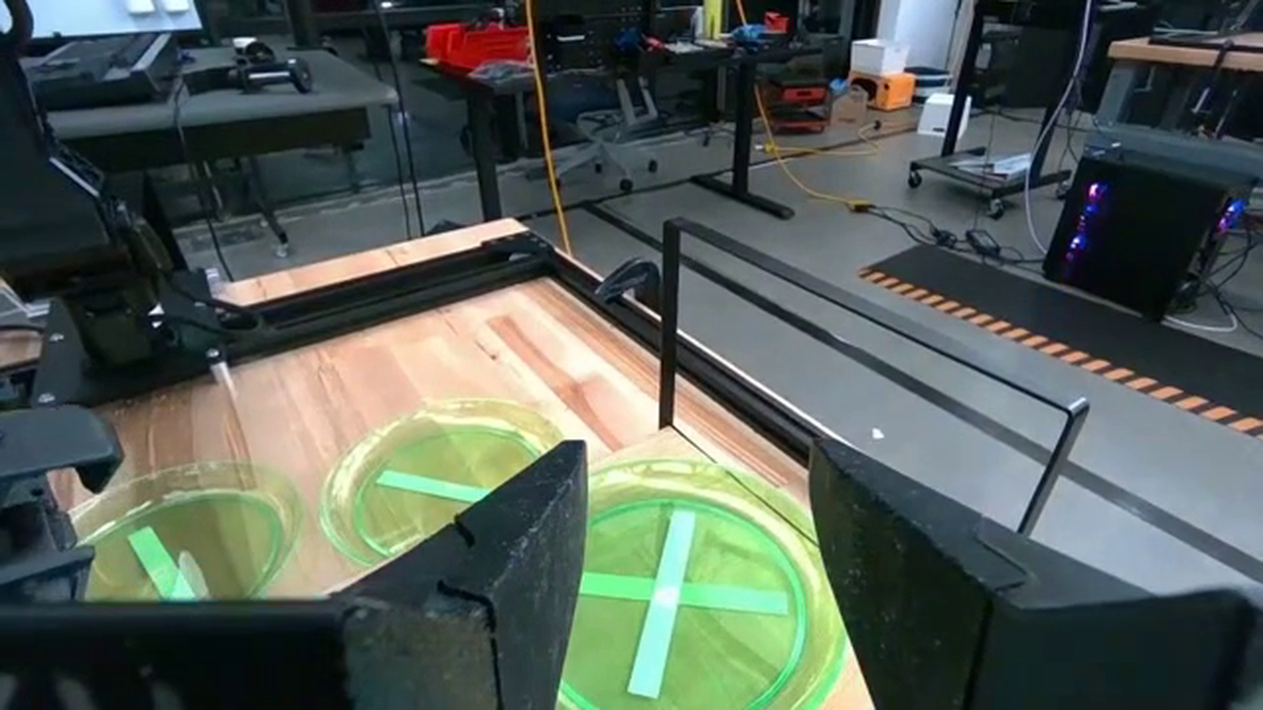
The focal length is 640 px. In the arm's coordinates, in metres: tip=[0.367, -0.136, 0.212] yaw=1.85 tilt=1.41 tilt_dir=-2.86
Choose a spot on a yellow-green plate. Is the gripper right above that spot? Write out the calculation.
Yellow-green plate: at (683, 574)
Going straight down, the gripper lands: below the picture
Offset right in the picture ≈ 0.004 m
Offset up in the picture ≈ 0.129 m
Picture right, in the arm's axes = (cos(yaw), sin(yaw)) = (cos(1.85), sin(1.85)) = (-0.276, 0.961)
Picture up, in the arm's axes = (-sin(yaw), cos(yaw)) = (-0.961, -0.276)
Move = offset right × picture right + offset up × picture up = 0.004 × (-0.276, 0.961) + 0.129 × (-0.961, -0.276) = (-0.125, -0.032) m
New position = tip + move = (0.367, -0.136) + (-0.125, -0.032) = (0.242, -0.168) m
Distance to move = √((-0.125)² + (-0.032)²) = 0.129 m
Lined up (within 0.02 m)? 0.129 ≥ 0.02, so no
